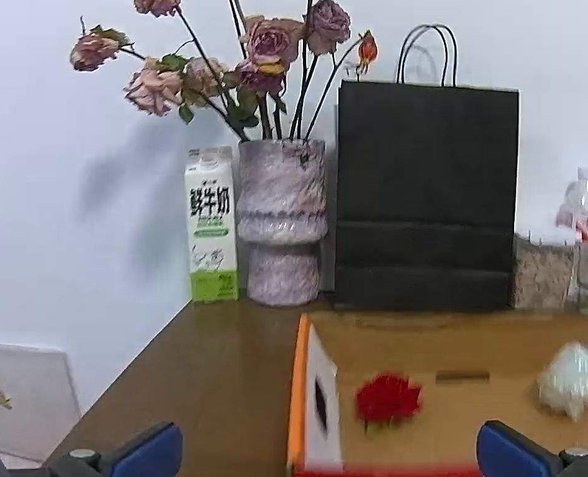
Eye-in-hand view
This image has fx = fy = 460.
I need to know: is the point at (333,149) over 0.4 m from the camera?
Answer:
yes
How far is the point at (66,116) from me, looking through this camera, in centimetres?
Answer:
approx. 79.9 cm
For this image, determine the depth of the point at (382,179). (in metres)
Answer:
approx. 0.636 m
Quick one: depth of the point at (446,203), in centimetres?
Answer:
approx. 62.5 cm
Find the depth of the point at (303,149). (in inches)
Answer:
approx. 25.0 in
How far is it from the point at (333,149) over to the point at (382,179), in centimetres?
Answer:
approx. 12.5 cm
